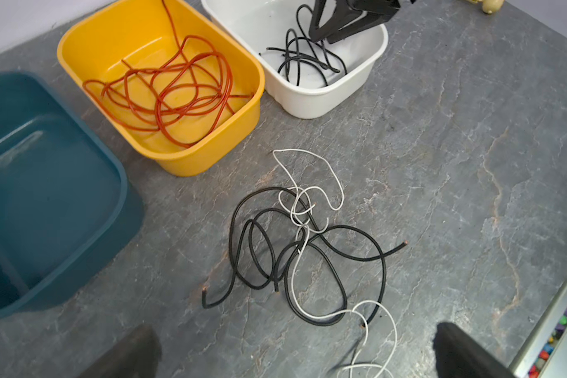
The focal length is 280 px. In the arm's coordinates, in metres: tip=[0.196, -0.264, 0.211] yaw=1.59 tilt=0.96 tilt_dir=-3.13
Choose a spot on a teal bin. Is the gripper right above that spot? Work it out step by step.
Teal bin: pixel (16, 209)
Going straight down, the gripper lands at: (283, 344)
Offset right in the picture ≈ -0.305 m
Offset up in the picture ≈ 0.129 m
Picture right, in the arm's axes = (cos(yaw), sin(yaw)) = (cos(1.59), sin(1.59)) = (-0.019, 1.000)
Picture up, in the arm's axes = (-sin(yaw), cos(yaw)) = (-1.000, -0.019)
Move = offset right * picture right + offset up * picture up = -0.305 * (-0.019, 1.000) + 0.129 * (-1.000, -0.019) = (-0.123, -0.307) m
Goal = tip + move = (0.196, -0.264) + (-0.123, -0.307) = (0.073, -0.571) m
Distance to move = sqrt((-0.123)^2 + (-0.307)^2) = 0.331 m
Lined up (within 0.02 m)? 0.331 >= 0.02, so no
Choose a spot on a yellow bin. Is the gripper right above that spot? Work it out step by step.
Yellow bin: pixel (126, 33)
Going straight down, the gripper lands at: (283, 344)
Offset right in the picture ≈ -0.220 m
Offset up in the picture ≈ 0.358 m
Picture right, in the arm's axes = (cos(yaw), sin(yaw)) = (cos(1.59), sin(1.59)) = (-0.019, 1.000)
Picture up, in the arm's axes = (-sin(yaw), cos(yaw)) = (-1.000, -0.019)
Move = offset right * picture right + offset up * picture up = -0.220 * (-0.019, 1.000) + 0.358 * (-1.000, -0.019) = (-0.354, -0.227) m
Goal = tip + move = (0.196, -0.264) + (-0.354, -0.227) = (-0.158, -0.491) m
Distance to move = sqrt((-0.354)^2 + (-0.227)^2) = 0.421 m
Lined up (within 0.02 m)? 0.421 >= 0.02, so no
